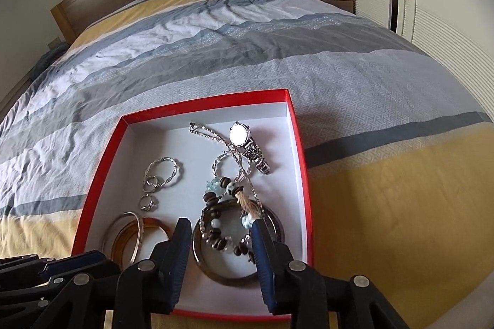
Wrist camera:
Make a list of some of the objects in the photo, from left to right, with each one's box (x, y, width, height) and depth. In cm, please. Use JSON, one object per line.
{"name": "red and white box", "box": [72, 89, 240, 232], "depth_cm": 27.0}
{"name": "amber bangle", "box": [110, 218, 63, 50], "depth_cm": 18.8}
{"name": "silver ring", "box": [143, 157, 36, 36], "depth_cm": 22.4}
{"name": "silver chain bracelet", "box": [189, 122, 74, 90], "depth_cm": 25.4}
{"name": "dark brown bangle", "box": [192, 199, 92, 88], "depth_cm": 15.9}
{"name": "beaded bracelet", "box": [200, 177, 55, 85], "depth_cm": 17.0}
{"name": "silver wristwatch", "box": [229, 122, 41, 53], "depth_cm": 22.0}

